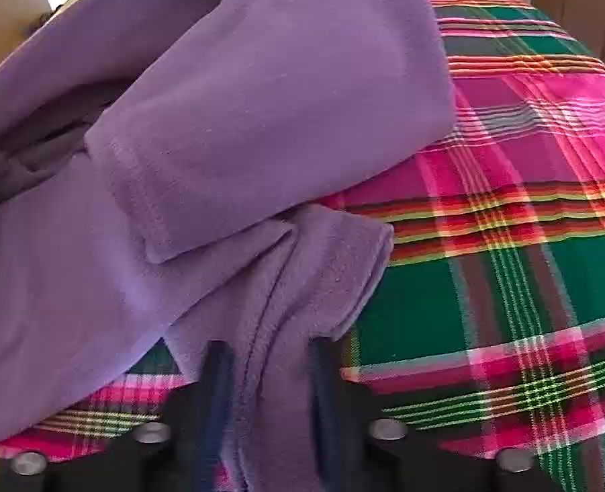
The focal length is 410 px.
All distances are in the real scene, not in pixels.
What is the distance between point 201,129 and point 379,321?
0.084 m

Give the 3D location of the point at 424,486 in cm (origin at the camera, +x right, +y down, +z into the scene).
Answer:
(2.2, 4.2, 6.2)

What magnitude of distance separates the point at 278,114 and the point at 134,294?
8.1cm

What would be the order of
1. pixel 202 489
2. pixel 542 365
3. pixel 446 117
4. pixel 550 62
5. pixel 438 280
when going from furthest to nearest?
pixel 550 62 → pixel 446 117 → pixel 438 280 → pixel 542 365 → pixel 202 489

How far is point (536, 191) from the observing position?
0.518ft

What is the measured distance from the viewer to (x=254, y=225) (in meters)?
0.148

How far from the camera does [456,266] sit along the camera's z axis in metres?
0.142

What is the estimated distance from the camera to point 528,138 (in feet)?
0.592

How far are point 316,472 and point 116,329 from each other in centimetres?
8.4

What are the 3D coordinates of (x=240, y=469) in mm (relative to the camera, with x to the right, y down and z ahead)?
(-17, 64, 105)

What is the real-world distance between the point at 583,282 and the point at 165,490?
0.487 ft

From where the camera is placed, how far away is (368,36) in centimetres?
14.5

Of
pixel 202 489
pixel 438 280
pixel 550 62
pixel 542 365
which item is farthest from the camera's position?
pixel 550 62

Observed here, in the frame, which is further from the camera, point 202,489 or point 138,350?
point 138,350

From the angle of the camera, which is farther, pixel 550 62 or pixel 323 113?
pixel 550 62

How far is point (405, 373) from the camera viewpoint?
121mm

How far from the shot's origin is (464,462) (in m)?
0.071

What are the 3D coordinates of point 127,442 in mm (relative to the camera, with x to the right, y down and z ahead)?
(-35, 40, 73)

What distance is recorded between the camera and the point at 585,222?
0.144 meters

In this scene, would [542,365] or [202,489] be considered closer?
[202,489]

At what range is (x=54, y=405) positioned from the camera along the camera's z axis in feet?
0.398

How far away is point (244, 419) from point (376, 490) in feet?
0.182

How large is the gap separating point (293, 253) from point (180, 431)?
7.8 cm
